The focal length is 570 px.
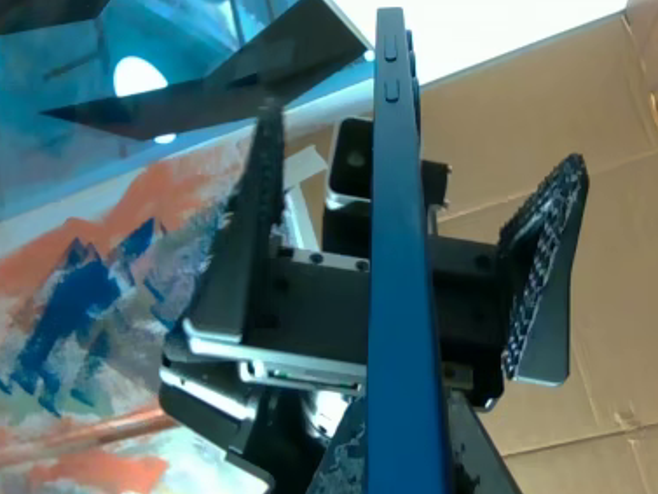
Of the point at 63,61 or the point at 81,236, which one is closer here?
the point at 63,61

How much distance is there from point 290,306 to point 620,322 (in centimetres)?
74.3

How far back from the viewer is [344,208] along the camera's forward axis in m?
0.258

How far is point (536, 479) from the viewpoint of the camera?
846 mm

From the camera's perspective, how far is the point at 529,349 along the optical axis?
18.0 centimetres

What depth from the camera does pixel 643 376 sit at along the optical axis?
30.89 inches

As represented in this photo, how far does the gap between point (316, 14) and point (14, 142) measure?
0.519m

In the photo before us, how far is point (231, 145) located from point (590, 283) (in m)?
0.663

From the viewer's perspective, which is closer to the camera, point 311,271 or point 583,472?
point 311,271

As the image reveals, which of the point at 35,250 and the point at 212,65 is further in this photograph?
the point at 35,250

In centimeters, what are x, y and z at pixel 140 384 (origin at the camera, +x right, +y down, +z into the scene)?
(-35.5, 26.3, 113.2)

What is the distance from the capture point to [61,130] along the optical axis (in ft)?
3.055

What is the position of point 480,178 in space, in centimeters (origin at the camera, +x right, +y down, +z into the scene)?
(24.3, -10.8, 88.0)

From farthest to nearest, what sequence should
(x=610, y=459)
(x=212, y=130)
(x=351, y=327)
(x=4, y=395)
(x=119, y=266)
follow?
(x=4, y=395) → (x=119, y=266) → (x=212, y=130) → (x=610, y=459) → (x=351, y=327)

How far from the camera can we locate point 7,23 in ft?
2.158

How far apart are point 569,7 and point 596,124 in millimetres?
174

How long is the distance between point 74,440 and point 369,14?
1.004 meters

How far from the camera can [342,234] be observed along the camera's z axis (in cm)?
26.2

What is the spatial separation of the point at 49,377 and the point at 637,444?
1096mm

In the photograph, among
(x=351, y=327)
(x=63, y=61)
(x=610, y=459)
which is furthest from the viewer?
(x=610, y=459)

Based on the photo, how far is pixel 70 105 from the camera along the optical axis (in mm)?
864

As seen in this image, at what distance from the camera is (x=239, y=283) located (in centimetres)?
17.9

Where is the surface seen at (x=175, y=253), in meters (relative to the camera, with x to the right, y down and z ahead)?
(-0.284, 0.012, 1.104)
